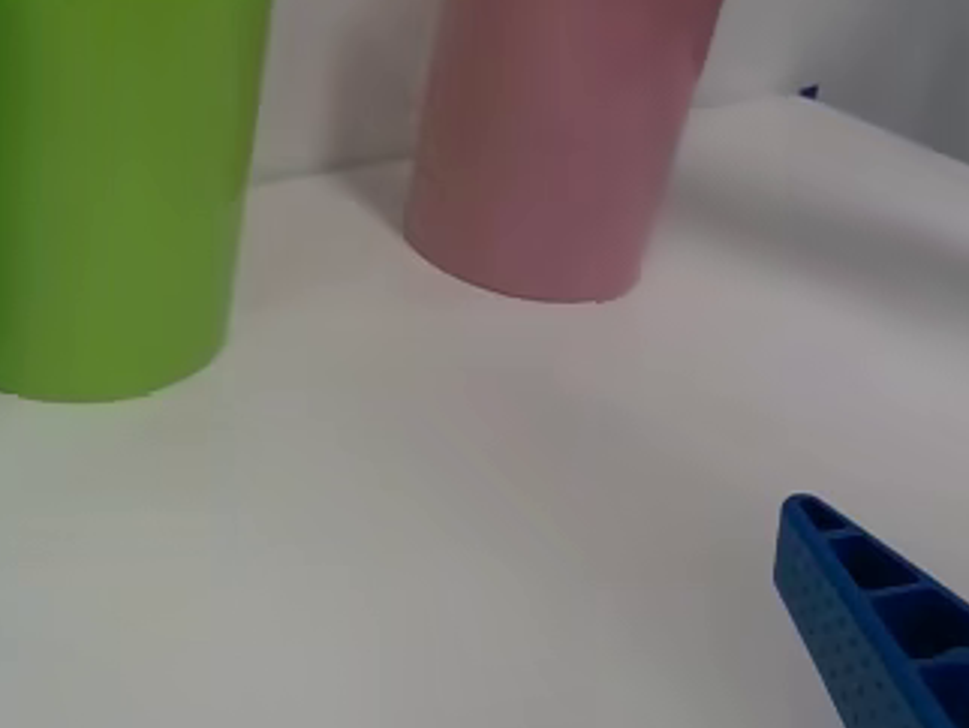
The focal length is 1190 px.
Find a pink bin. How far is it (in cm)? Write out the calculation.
Location: (567, 85)
Opposite edges: (430, 55), (690, 107)
Apparent size = sqrt((690 - 430)**2 + (107 - 55)**2) = 265 px
True size ~ 13.9 cm
Depth = focal length * true size / apparent size = 1190 * 13.9 / 265 = 62.4 cm
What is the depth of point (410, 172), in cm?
74.1
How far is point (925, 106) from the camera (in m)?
1.241
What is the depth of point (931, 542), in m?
0.489
